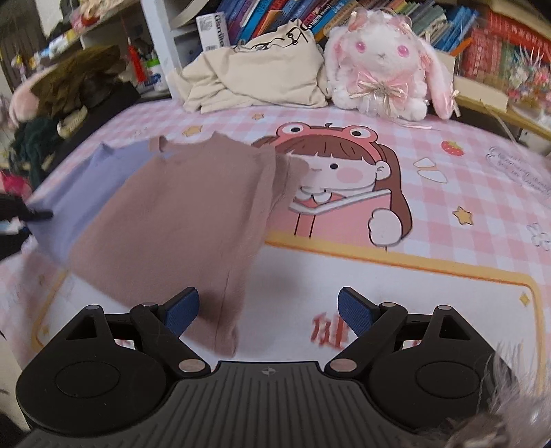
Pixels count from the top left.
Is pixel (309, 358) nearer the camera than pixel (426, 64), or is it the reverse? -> pixel (309, 358)
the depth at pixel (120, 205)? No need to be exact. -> about 23cm
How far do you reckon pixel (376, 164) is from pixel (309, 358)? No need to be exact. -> about 22cm
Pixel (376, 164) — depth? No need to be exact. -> about 27cm
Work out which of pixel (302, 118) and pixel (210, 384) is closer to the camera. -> pixel (210, 384)
